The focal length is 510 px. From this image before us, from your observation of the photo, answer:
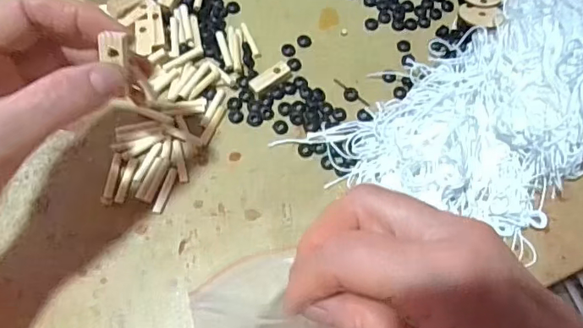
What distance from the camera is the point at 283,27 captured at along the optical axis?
38.4cm

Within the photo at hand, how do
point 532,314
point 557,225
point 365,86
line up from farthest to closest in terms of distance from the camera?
point 365,86 > point 557,225 > point 532,314

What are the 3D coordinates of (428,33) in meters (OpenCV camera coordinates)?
(0.103, -0.098, 0.372)

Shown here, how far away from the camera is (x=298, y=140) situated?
348mm

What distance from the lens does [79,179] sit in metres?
0.344

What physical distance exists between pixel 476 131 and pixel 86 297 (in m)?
0.260

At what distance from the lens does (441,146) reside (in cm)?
30.6

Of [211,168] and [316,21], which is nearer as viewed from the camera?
[211,168]

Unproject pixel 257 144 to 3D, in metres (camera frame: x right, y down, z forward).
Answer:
(-0.022, -0.013, 0.350)

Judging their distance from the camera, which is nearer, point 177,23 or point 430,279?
point 430,279

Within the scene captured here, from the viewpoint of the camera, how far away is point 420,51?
0.365 m

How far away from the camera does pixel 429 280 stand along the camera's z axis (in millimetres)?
167

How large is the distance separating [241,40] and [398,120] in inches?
5.24

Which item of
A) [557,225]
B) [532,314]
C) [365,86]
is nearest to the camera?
[532,314]

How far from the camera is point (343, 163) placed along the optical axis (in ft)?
1.106

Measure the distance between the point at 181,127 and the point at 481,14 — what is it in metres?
0.229

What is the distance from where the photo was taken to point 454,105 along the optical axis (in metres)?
0.316

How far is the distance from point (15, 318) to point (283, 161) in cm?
18.3

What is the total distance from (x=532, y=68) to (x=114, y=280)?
295 millimetres

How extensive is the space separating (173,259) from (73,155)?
0.100 meters

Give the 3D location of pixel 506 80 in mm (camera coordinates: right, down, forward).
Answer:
(143, -55, 325)

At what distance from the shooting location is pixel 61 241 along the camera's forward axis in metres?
0.332

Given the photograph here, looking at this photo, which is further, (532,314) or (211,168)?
(211,168)
